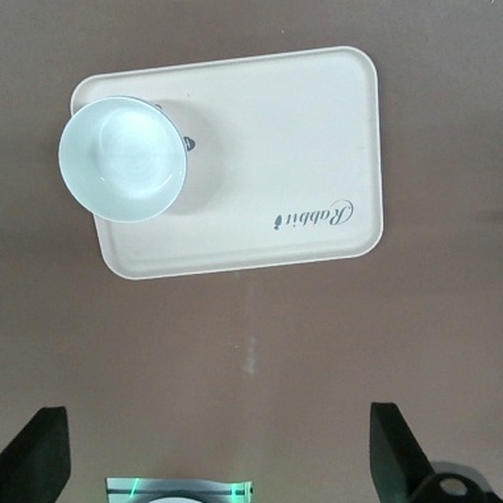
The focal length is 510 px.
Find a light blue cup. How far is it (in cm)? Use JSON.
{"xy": [123, 150], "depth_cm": 51.6}
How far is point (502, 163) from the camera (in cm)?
53.7
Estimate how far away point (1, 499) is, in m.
0.113
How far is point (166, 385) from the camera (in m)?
0.624
